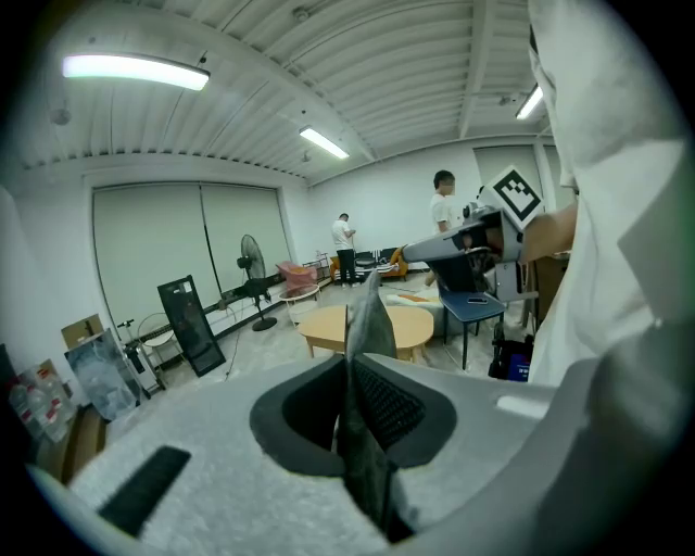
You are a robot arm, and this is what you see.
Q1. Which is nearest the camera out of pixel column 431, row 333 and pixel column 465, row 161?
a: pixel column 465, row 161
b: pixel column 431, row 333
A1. b

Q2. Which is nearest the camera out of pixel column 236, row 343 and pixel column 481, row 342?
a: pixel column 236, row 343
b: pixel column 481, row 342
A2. b

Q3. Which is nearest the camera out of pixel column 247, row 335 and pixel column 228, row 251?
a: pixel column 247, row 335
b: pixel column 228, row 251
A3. a

